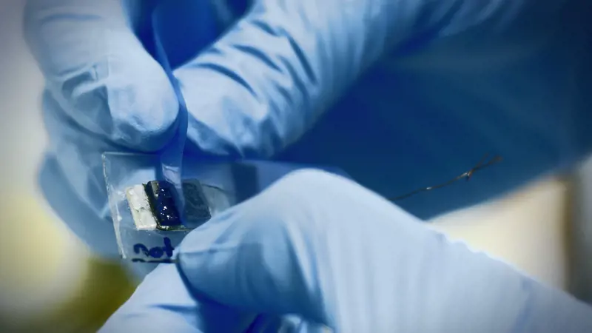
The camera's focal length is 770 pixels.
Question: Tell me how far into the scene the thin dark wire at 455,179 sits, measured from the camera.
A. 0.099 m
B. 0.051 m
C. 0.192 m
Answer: C

